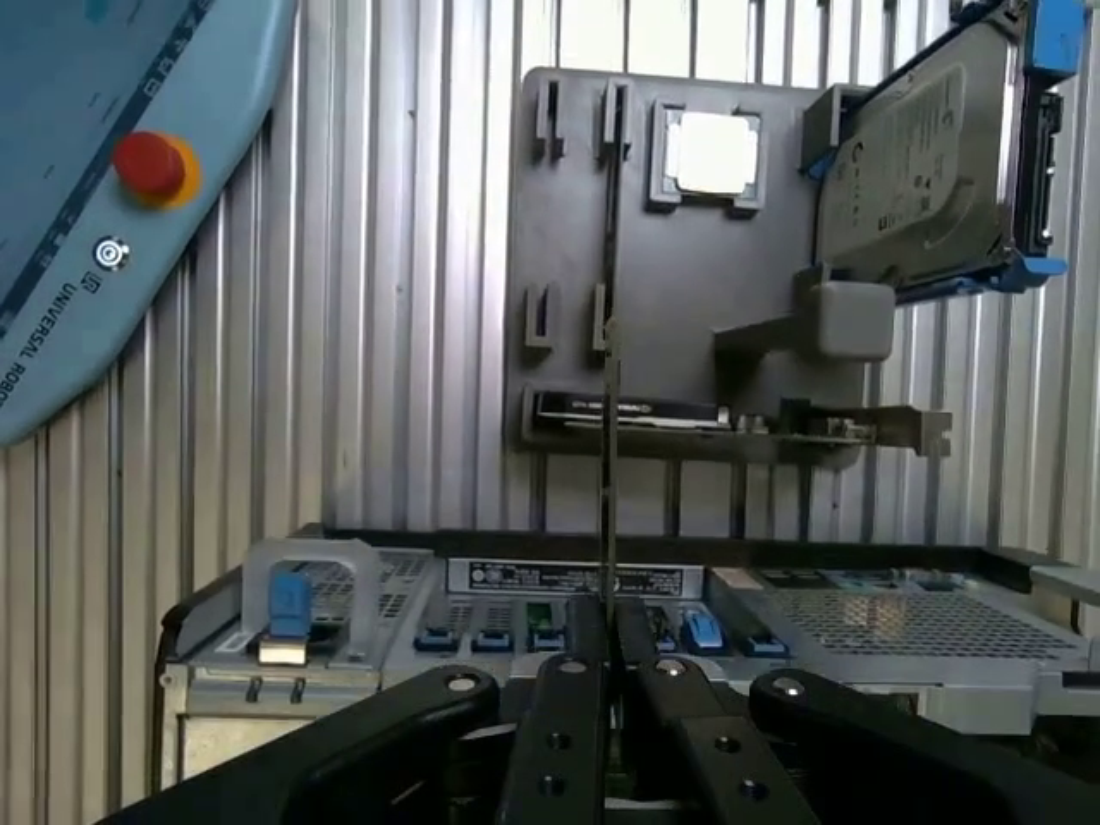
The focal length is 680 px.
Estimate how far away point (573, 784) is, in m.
0.075
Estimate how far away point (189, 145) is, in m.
0.339
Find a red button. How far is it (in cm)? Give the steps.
Position in the image: (146, 162)
Endpoints: (148, 133), (148, 195)
Apparent span = 195 − 133 = 62 px
Physical span ≈ 3.0 cm
Depth = focal length × physical span ÷ apparent span = 680 × 3.0 ÷ 62 = 32.9 cm
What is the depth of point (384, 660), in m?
0.232
